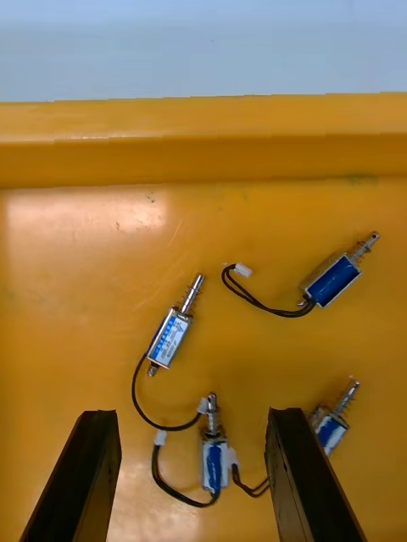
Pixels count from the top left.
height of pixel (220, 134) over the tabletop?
0.067 meters

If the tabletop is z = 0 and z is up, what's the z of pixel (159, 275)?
0.000 meters

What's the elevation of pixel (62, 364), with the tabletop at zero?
0.000 meters

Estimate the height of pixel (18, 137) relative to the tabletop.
0.068 meters

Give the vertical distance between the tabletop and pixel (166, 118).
0.068 meters

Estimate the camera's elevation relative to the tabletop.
0.191 meters

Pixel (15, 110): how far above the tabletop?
0.069 meters

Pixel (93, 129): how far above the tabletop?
0.068 meters

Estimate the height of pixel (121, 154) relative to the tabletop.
0.052 meters

